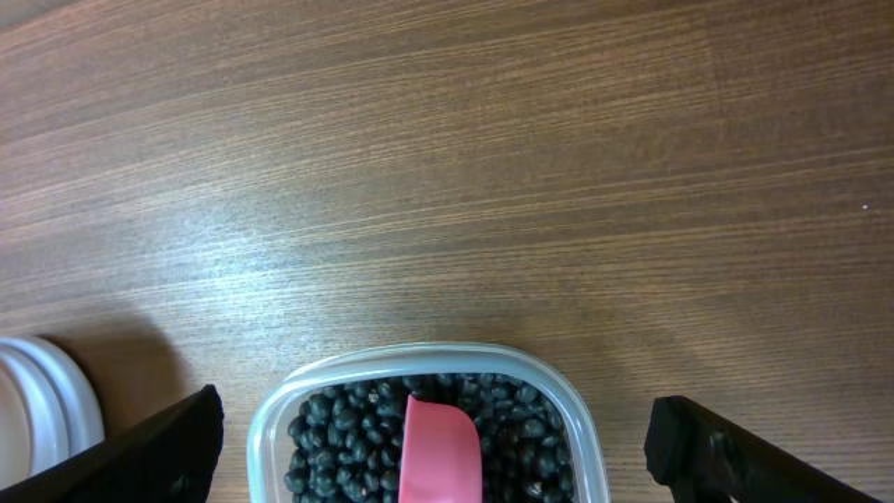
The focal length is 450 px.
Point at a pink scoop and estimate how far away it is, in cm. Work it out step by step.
Location: (442, 445)
Edge pixels: (402, 449), (479, 449)
Apparent span = 479 - 402 = 77 px
Real span ≈ 3.4 cm
Depth = focal length · real span / apparent span = 450 · 3.4 / 77 = 19.9 cm
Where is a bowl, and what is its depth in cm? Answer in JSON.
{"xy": [426, 356], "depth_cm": 19.7}
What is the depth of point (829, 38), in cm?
22.3
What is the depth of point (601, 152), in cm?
24.8
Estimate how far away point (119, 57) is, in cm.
33.7
